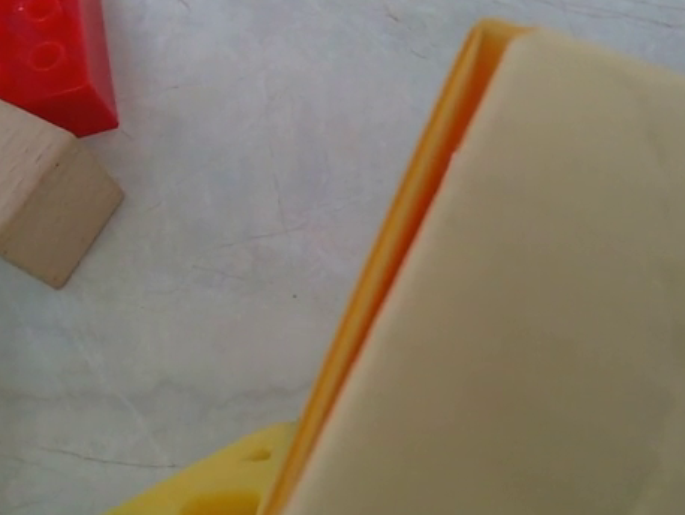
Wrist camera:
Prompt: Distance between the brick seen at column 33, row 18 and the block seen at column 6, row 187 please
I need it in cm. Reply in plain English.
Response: ~5.2 cm

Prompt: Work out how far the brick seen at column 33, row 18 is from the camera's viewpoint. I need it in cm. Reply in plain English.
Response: That's 14.4 cm.

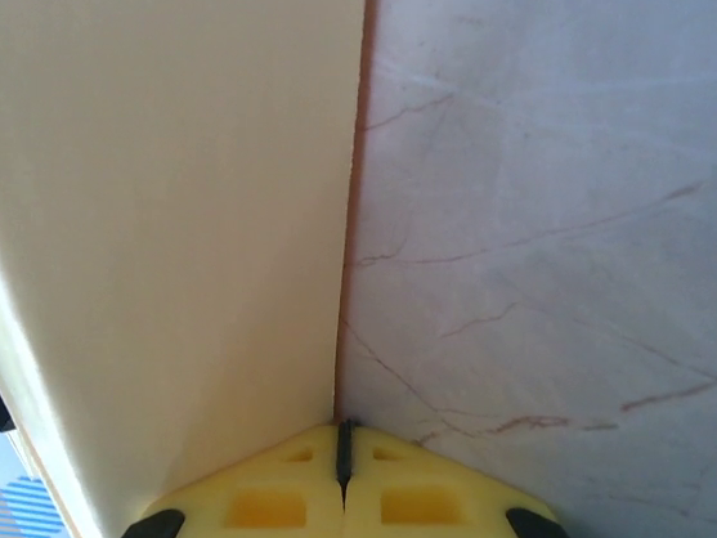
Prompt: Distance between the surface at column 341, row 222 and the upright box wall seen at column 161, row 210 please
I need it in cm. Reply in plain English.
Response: ~2.6 cm

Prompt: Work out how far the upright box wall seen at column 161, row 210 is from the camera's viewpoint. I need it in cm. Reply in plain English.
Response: That's 5.2 cm.

